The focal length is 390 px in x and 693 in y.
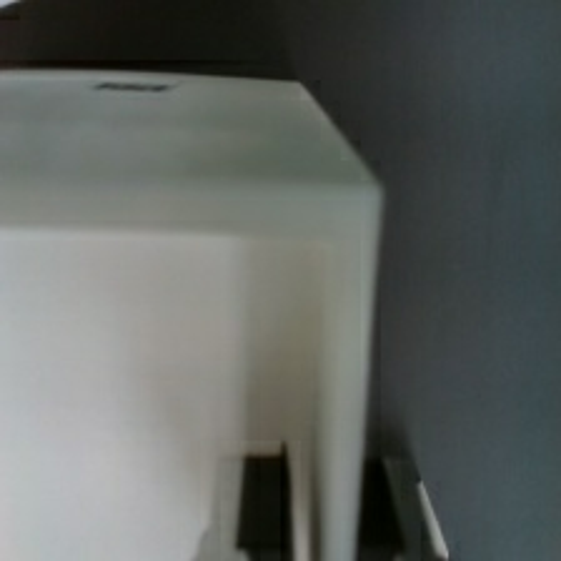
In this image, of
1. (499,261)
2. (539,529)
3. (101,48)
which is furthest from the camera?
(539,529)

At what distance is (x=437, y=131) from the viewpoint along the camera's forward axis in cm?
17.5

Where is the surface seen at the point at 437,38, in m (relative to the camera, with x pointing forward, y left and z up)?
(0.168, -0.064, 0.056)

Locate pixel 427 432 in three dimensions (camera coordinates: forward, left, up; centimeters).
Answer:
(20.0, -7.2, -4.4)

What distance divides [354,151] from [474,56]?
0.06 meters

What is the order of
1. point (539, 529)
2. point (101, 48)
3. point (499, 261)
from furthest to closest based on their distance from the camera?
point (539, 529) > point (499, 261) > point (101, 48)

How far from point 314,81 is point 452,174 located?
0.07 meters

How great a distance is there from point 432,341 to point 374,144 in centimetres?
6.3

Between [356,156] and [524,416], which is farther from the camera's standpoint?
[524,416]

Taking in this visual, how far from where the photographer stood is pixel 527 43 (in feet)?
0.56

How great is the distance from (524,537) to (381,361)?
0.338 ft

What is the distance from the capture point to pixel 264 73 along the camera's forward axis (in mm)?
166

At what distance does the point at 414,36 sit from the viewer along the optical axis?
167 mm

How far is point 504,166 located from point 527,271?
0.106 ft

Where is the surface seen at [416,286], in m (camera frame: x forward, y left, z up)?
(0.186, -0.062, -0.003)

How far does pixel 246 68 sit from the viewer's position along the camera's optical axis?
0.17 m

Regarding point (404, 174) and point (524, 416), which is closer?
point (404, 174)

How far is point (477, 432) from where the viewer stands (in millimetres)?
202

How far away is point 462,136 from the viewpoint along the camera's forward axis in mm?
176

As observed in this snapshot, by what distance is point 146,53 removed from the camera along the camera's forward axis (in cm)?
16.2

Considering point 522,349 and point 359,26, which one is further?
point 522,349

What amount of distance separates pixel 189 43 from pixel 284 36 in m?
0.04

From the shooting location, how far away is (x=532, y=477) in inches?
8.22
